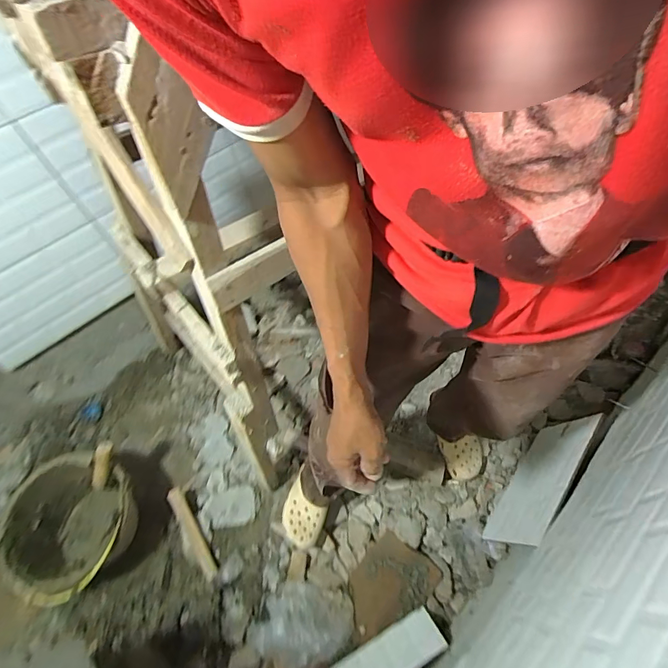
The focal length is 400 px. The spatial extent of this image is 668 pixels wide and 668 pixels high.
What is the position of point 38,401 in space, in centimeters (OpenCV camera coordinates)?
(-92.3, 20.9, 129.3)

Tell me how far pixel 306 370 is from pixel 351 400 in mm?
941

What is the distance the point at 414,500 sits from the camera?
112.3cm

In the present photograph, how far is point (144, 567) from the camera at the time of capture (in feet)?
3.740

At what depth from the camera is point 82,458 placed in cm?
115.5

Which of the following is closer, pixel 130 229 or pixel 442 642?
pixel 130 229

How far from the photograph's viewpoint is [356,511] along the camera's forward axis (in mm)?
1156

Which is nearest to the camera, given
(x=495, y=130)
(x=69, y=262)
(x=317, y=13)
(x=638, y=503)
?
(x=317, y=13)

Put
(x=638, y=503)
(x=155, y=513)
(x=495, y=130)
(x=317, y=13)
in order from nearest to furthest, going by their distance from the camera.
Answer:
(x=317, y=13), (x=495, y=130), (x=638, y=503), (x=155, y=513)

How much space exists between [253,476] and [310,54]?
120.0 centimetres

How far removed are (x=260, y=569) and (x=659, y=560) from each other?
1003 millimetres

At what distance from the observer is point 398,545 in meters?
1.062

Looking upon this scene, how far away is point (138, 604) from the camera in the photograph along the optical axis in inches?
42.86

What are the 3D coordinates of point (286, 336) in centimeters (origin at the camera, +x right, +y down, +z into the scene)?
(-16.7, 0.5, 145.2)

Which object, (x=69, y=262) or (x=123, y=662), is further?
(x=69, y=262)

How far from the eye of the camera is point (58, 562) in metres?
1.145

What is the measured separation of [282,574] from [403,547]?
0.334 m

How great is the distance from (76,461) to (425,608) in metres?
0.983

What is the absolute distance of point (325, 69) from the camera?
0.646 feet

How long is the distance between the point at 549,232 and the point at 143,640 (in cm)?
134.1

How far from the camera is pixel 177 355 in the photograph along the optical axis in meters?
1.435

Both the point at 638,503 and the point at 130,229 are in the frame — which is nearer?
the point at 638,503

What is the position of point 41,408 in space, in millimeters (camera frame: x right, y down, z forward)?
(-948, 239, 1346)
